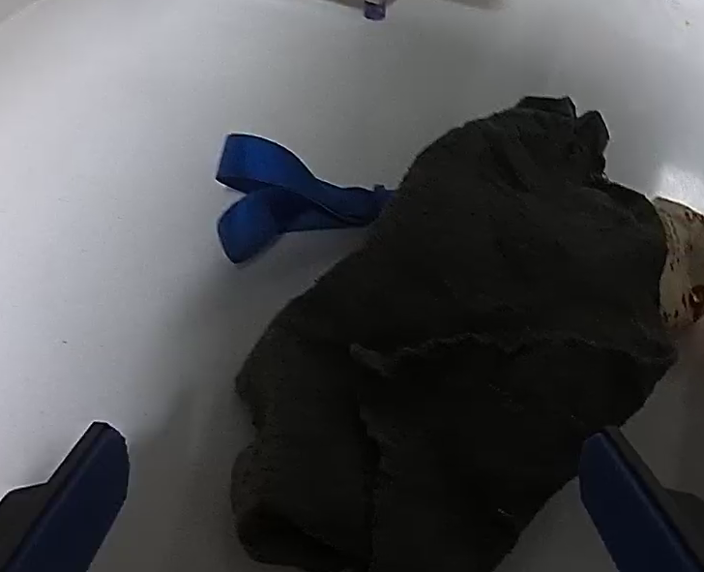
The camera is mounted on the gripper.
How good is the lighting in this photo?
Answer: It's rather dim, so the dark fabric shows little detail.
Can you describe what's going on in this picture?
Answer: A dark, crumpled piece of fabric lies on a smooth white surface, with a looped blue ribbon sticking out from beside it. Something pale with reddish-brown spots shows at the right edge, and a small bluish item is partly visible at the top. Two dark blue gripper fingers reach in from the lower corners.
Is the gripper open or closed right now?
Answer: It's open.
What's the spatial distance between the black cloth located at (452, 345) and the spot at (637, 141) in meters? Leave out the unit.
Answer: 0.18
